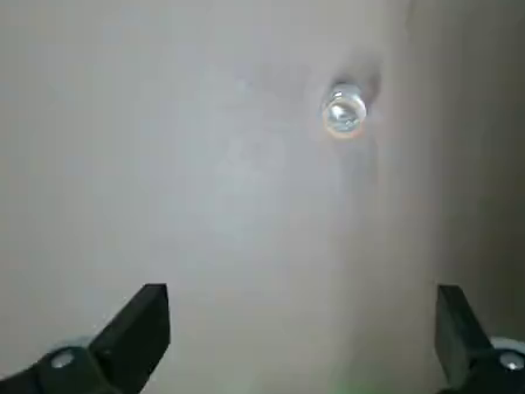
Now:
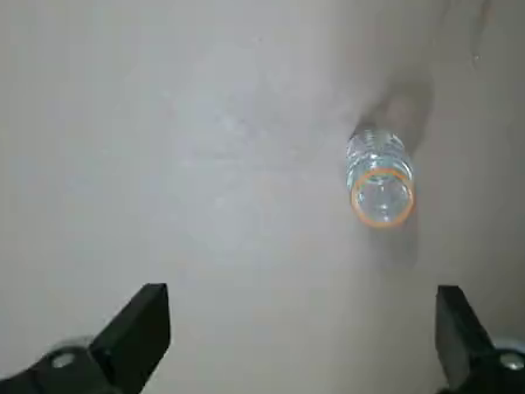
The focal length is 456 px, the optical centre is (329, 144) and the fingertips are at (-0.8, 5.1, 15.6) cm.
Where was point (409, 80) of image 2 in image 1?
[365, 50]
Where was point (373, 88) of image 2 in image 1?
[340, 57]
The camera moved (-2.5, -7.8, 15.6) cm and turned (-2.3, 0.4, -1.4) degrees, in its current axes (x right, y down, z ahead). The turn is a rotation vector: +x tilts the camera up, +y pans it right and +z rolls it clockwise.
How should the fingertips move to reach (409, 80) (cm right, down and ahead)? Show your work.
In image 1: (365, 50)
Lens distortion: small
Without the rotation = (365, 50) rotated by (2.3, -0.4, 1.4) degrees = (365, 32)
Shift in y = 32 - 80 = -48 px
Pixels from centre = 32 - 144 = -112 px
Depth = (focal length * move down - pixels from centre * move ahead) / shift = (456 * (-7.8) - (-112) * 15.6) / (-48) = (-3556.8 - (-1747.2)) / (-48) = -1809.6 / (-48) = 37.7 cm
Right of the camera = (x - centre x) * depth / focal length = (409 - 329) * 37.7 / 456 = 6.6 cm
Down from the camera = (y - centre y) * depth / focal length = (80 - 144) * 37.7 / 456 = -5.3 cm
From the fingertips = (right, down, depth) - fingertips = (6.6, -5.3, 37.7) - (-0.8, 5.1, 15.6) = (7.4, -10.4, 22.1) cm
Between the fingers? no
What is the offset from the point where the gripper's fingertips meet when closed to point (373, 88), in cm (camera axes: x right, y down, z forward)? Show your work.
In image 1: (340, 57)
Lens distortion: small
Without the rotation = (340, 57) rotated by (2.3, -0.4, 1.4) degrees = (339, 38)
Shift in y = 38 - 88 = -50 px
Pixels from centre = 38 - 144 = -106 px
Depth = (focal length * move down - pixels from centre * move ahead) / shift = (456 * (-7.8) - (-106) * 15.6) / (-50) = (-3556.8 - (-1653.6)) / (-50) = -1903.2 / (-50) = 38.1 cm
Right of the camera = (x - centre x) * depth / focal length = (373 - 329) * 38.1 / 456 = 3.7 cm
Down from the camera = (y - centre y) * depth / focal length = (88 - 144) * 38.1 / 456 = -4.7 cm
From the fingertips = (right, down, depth) - fingertips = (3.7, -4.7, 38.1) - (-0.8, 5.1, 15.6) = (4.5, -9.8, 22.5) cm
Between the fingers? no
